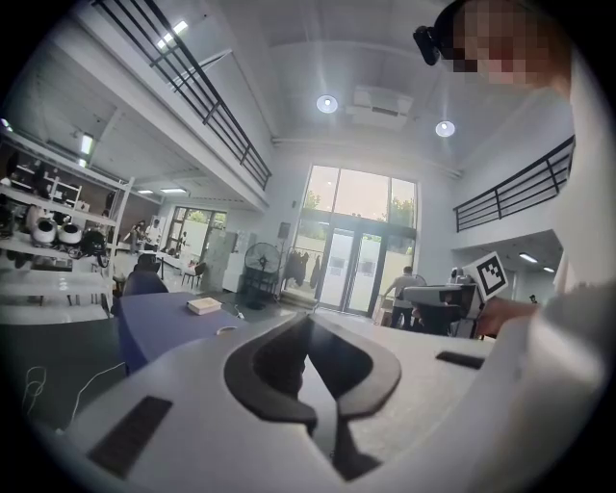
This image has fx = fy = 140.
camera-to-pixel (181, 199) distance = 4.78 m
closer to viewer pixel (389, 308) vs pixel (223, 171) = pixel (223, 171)
pixel (316, 230) distance from lens = 4.26 m
camera-to-pixel (304, 257) distance = 3.96 m
